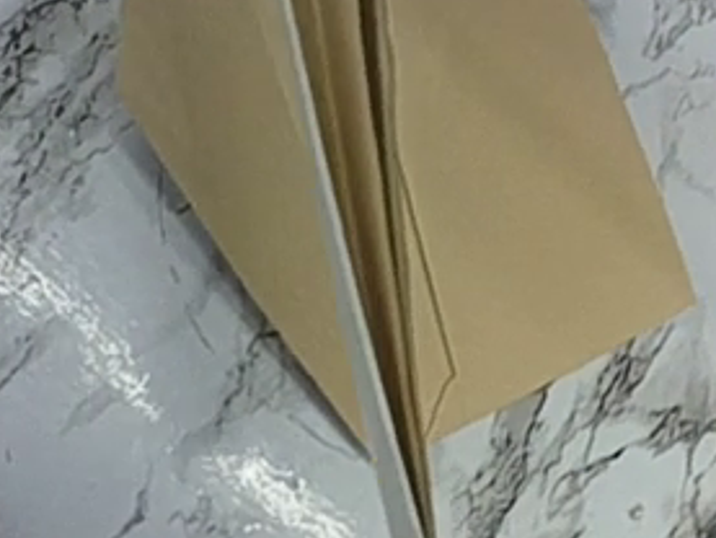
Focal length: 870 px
> Camera-to-letter at x=324, y=122 range? (Unit: millimetres)
110
> How far off is the surface at x=45, y=394 from whoever took this picture? (Unit: millimetres)
207
> Which of these is closer to the viewer: the surface at x=549, y=443 or the surface at x=138, y=528?
surface at x=138, y=528
> What depth does the camera see the surface at x=691, y=510 at? (Unit: millimetres)
270
> Depth of the surface at x=122, y=391 from the viewer? (Unit: millimetres)
214
> Looking from the camera, how much further away is the surface at x=528, y=96 than the surface at x=42, y=84? (Unit: millimetres)
49
